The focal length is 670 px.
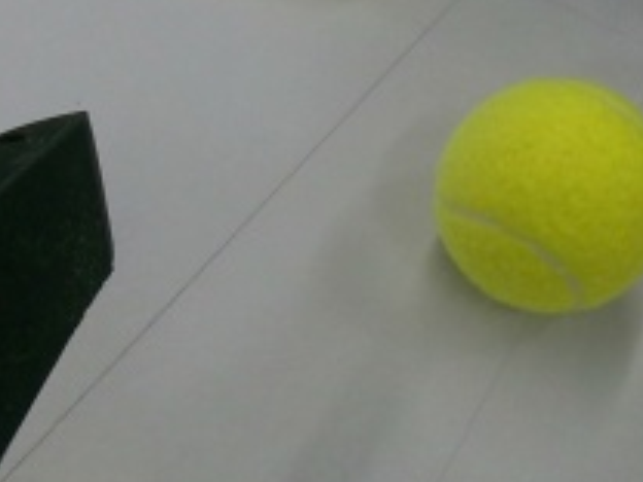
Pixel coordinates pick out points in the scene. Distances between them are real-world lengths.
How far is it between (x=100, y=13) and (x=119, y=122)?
6.1 cm

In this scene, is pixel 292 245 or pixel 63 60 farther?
pixel 63 60

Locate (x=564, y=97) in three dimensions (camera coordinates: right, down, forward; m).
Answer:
(0.064, -0.038, 0.171)

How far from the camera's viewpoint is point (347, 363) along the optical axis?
7.69 inches

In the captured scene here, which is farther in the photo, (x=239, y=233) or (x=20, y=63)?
(x=20, y=63)

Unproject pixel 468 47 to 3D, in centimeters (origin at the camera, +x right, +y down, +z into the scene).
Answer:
(6.2, -8.1, 27.3)

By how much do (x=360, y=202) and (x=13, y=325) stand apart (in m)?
0.16

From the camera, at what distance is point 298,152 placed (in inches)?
9.33

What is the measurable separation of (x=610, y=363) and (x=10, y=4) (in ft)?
0.85

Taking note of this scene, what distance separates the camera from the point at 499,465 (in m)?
0.18

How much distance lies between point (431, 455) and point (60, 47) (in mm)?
200

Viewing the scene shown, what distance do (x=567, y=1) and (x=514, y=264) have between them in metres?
0.18

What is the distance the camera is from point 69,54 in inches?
10.16

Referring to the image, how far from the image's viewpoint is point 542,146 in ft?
0.54

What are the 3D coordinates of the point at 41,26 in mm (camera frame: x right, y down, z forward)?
(-109, -84, 266)

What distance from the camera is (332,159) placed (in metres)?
0.24

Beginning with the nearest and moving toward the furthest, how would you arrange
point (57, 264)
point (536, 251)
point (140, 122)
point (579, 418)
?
point (57, 264), point (536, 251), point (579, 418), point (140, 122)

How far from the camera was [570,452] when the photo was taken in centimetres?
18.3

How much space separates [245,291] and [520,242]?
0.08m

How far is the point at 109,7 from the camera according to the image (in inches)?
10.78

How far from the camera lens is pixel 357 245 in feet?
0.71

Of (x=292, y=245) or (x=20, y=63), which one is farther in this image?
(x=20, y=63)

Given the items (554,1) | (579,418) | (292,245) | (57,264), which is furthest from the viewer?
(554,1)
